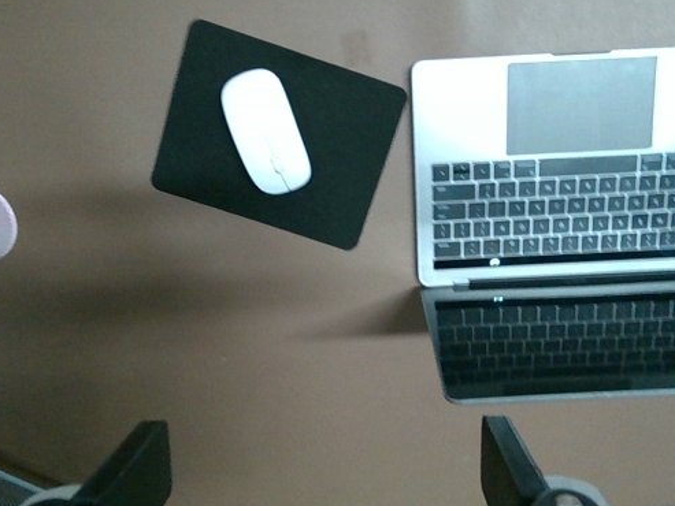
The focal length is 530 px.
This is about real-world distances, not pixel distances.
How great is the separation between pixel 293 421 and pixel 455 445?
175 mm

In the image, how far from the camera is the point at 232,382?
0.566 m

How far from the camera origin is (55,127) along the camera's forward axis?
1.653 ft

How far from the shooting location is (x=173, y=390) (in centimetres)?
57.3

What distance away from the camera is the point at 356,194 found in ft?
1.653

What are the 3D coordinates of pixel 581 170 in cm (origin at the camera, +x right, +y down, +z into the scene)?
(22.7, -7.7, 47.9)

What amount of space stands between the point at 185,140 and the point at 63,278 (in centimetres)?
19.2

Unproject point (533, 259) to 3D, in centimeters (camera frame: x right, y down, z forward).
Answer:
(19.0, 0.6, 50.6)

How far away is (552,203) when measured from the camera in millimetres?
489

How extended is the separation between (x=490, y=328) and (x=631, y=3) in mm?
312

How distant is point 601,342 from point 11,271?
1.806 feet

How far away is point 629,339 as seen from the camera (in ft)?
1.285

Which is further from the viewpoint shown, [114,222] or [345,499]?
[345,499]

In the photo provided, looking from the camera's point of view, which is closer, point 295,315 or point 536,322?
point 536,322

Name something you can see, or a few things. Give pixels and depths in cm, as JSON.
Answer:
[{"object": "silver-grey laptop", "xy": [583, 163], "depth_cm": 47.7}]

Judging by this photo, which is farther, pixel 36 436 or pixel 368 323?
pixel 36 436

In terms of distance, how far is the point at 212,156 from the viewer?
19.75 inches

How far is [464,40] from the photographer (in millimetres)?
459
